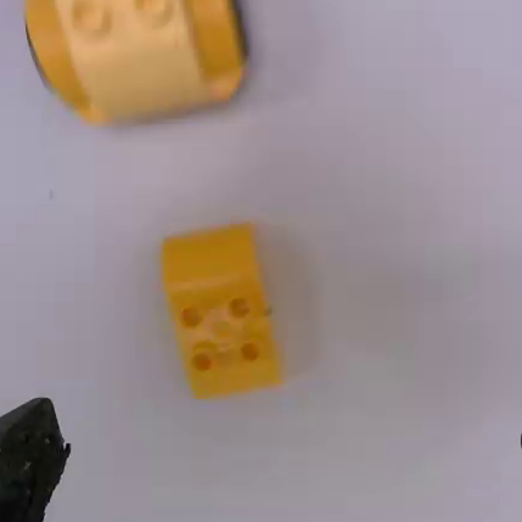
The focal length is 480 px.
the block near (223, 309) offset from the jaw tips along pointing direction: 6 centimeters.
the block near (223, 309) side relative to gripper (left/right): Left.
